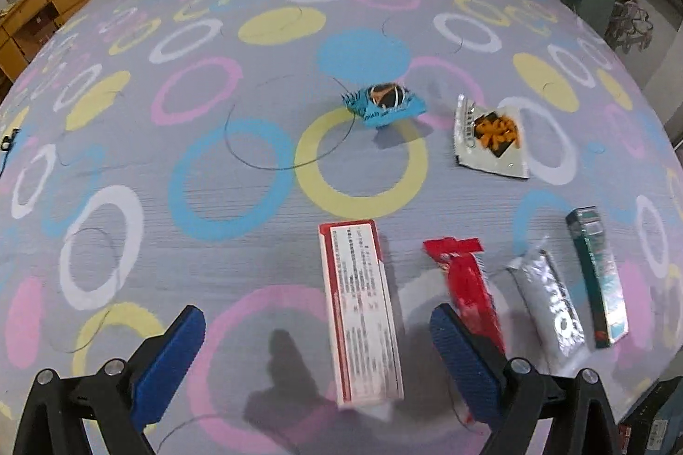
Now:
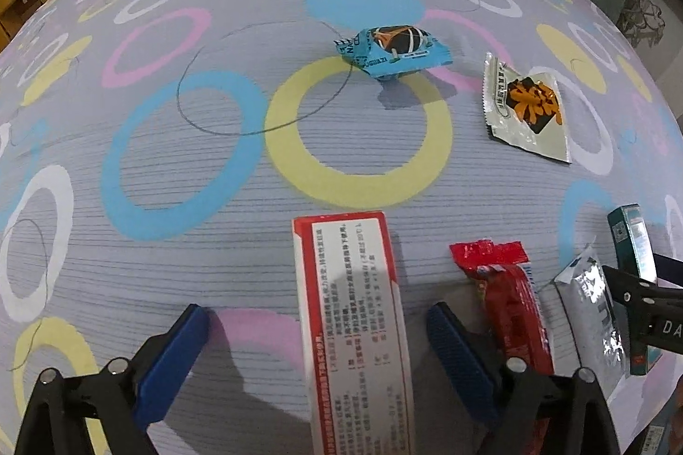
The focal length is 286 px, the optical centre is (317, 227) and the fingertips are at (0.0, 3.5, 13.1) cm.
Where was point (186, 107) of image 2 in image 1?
[233, 147]
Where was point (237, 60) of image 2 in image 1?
[268, 110]
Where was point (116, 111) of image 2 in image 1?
[173, 146]
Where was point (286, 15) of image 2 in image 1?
[303, 70]
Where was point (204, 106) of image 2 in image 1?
[247, 148]
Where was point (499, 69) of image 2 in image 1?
[469, 108]
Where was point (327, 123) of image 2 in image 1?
[338, 160]
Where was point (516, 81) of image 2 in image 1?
[482, 117]
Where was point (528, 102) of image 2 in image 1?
[491, 133]
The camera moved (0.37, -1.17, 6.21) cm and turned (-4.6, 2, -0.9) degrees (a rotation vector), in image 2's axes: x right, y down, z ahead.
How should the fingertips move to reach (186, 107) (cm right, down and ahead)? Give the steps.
Match in image 1: (233, 147)
Lens distortion: too large to triangulate
Depth ≈ 14.3 cm
Right of the camera ≈ -7.6 cm
Down from the camera ≈ -7.0 cm
From the fingertips = (right, down, depth) − fingertips = (-7.6, -7.0, 14.3) − (0.0, 3.5, 13.1) = (-7.6, -10.5, 1.2) cm
If I closed now, would that point be between the fingertips? no
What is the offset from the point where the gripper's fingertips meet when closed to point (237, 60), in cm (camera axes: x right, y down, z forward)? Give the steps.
Match in image 1: (268, 110)
Lens distortion: too large to triangulate
Depth ≈ 15.5 cm
Right of the camera ≈ -5.1 cm
Down from the camera ≈ -10.7 cm
From the fingertips = (right, down, depth) − fingertips = (-5.1, -10.7, 15.5) − (0.0, 3.5, 13.1) = (-5.1, -14.2, 2.4) cm
If I closed now, would that point be between the fingertips? no
